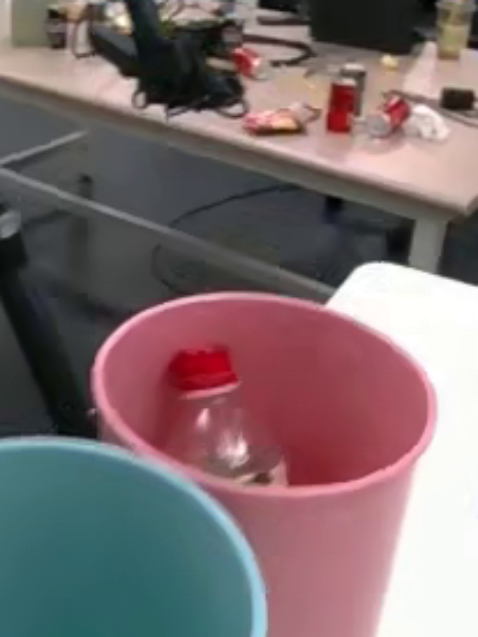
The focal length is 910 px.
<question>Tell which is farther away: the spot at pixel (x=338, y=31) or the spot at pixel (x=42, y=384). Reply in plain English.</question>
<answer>The spot at pixel (x=338, y=31) lies farther out.</answer>
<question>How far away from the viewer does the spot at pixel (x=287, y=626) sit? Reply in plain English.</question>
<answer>The camera is 421 millimeters from the spot at pixel (x=287, y=626).</answer>
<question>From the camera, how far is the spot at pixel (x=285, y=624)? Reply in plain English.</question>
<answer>About 420 millimeters.</answer>
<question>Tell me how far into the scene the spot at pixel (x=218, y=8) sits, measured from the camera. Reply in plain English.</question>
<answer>That's 2583 millimeters.</answer>
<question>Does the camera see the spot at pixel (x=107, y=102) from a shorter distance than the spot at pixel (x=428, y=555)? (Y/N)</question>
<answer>N</answer>
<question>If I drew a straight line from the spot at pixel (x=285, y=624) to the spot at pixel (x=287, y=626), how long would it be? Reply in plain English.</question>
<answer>About 2 millimeters.</answer>
